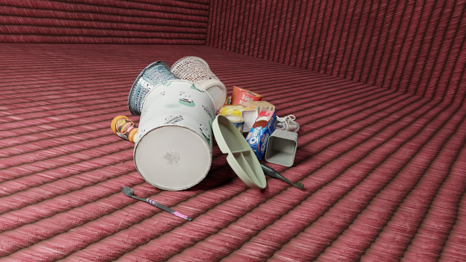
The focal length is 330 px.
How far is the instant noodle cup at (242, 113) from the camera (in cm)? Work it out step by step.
Edges: (222, 105), (251, 128)
Physical span: about 12.9 cm
Apparent span = sqrt((251 - 222)^2 + (128 - 105)^2) = 37 px
Distance = focal length * physical span / apparent span = 330 * 12.9 / 37 = 115.1 cm
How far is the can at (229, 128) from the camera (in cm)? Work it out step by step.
Edges: (221, 115), (238, 150)
Physical span: about 12.8 cm
Apparent span = sqrt((238 - 221)^2 + (150 - 115)^2) = 39 px
Distance = focal length * physical span / apparent span = 330 * 12.8 / 39 = 108.3 cm
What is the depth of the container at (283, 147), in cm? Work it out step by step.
Edges: (286, 130), (278, 164)
Physical span: about 11.3 cm
Apparent span = sqrt((286 - 278)^2 + (164 - 130)^2) = 35 px
Distance = focal length * physical span / apparent span = 330 * 11.3 / 35 = 106.5 cm
